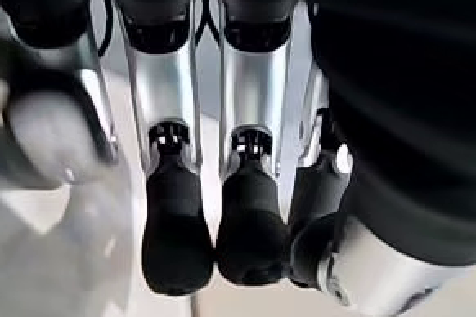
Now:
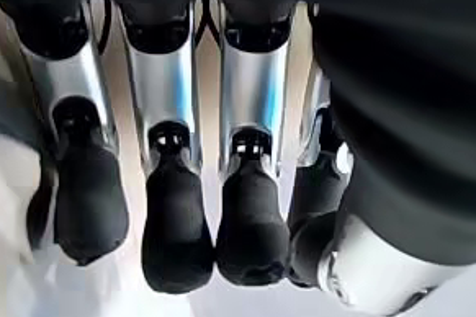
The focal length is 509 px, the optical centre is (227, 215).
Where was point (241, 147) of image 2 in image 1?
on the gripper
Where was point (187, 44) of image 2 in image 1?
on the gripper
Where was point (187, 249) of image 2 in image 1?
on the gripper
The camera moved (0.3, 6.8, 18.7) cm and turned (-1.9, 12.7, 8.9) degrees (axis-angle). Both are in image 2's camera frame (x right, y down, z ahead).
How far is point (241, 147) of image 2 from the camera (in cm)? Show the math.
Match in image 1: it moves with the camera, so can't triangulate
Estimated depth ≈ 14.3 cm
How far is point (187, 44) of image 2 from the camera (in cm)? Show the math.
Match in image 1: it moves with the camera, so can't triangulate
Estimated depth ≈ 12.6 cm
